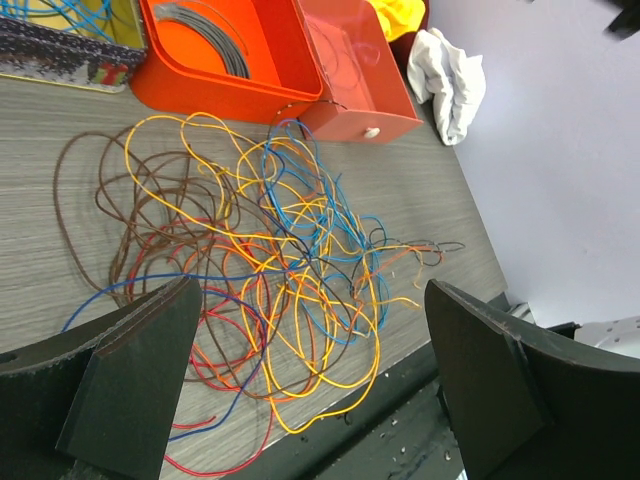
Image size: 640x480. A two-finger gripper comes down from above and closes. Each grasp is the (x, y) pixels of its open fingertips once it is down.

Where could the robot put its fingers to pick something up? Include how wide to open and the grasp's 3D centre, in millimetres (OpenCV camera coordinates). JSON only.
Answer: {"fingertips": [[228, 357], [281, 308]], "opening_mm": 68, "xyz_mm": [-53, 74, 325]}

